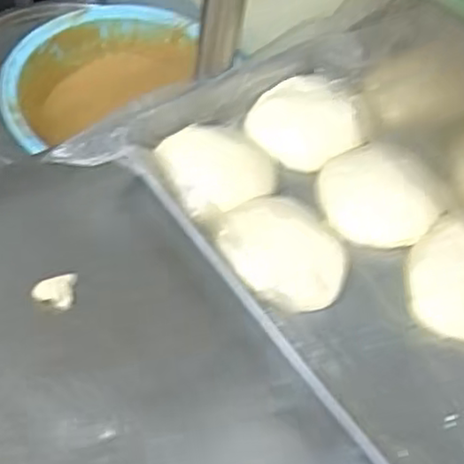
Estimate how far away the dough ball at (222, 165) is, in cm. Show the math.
Edge pixels: (173, 189), (266, 153)
Physical size ≈ 8.7 cm
Size in the image = √((266 − 173)² + (189 − 153)²) = 100 px
Focal length ≈ 710 px
Distance from the camera = focal length × physical size / size in the image = 710 × 8.7 / 100 = 61.8 cm
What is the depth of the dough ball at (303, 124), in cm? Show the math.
Edge pixels: (243, 123), (361, 123)
Physical size ≈ 11.3 cm
Size in the image = 361 − 243 = 118 px
Distance from the camera = focal length × physical size / size in the image = 710 × 11.3 / 118 = 68.0 cm
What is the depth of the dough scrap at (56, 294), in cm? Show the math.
Edge pixels: (30, 292), (74, 292)
Physical size ≈ 3.5 cm
Size in the image = 74 − 30 = 44 px
Distance from the camera = focal length × physical size / size in the image = 710 × 3.5 / 44 = 56.5 cm
